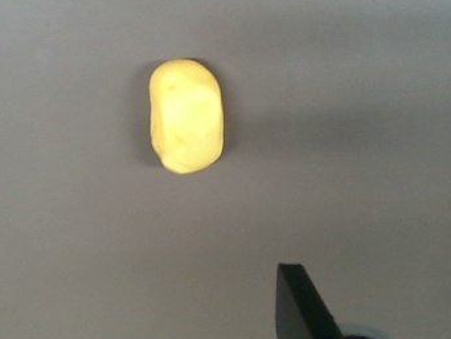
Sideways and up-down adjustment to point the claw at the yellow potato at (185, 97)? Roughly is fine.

3 centimetres to the right; 5 centimetres up.

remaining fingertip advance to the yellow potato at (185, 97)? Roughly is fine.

~22 centimetres.

